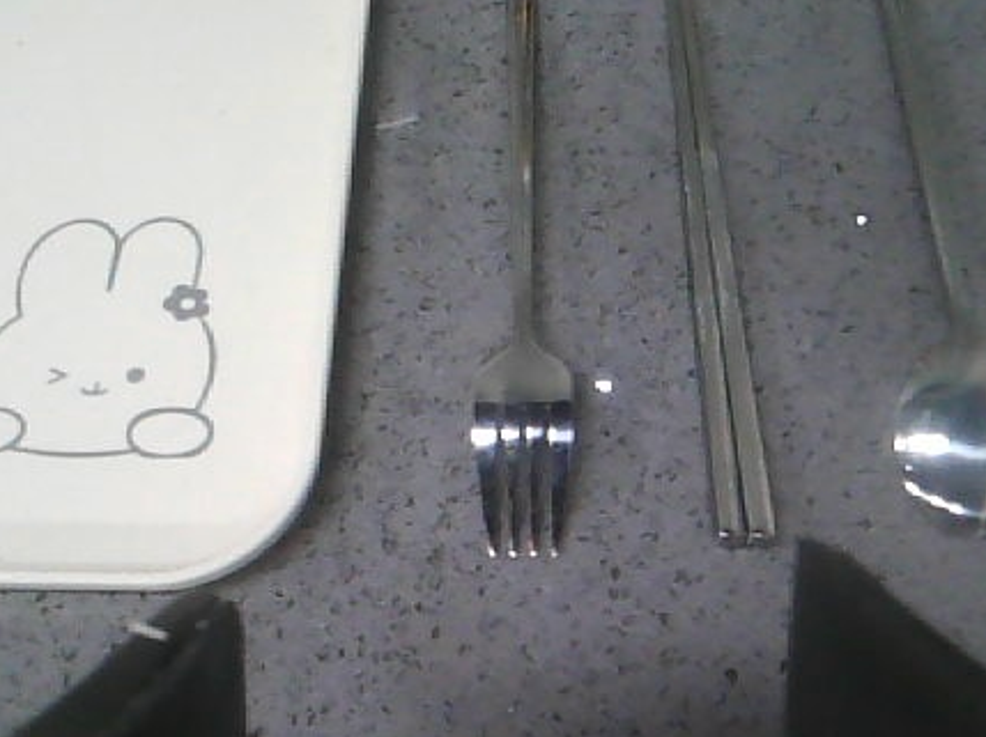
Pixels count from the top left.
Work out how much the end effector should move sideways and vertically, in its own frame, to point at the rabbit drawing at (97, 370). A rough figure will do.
Left by 106 mm, then down by 33 mm
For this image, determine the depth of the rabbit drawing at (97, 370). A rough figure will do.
285 mm
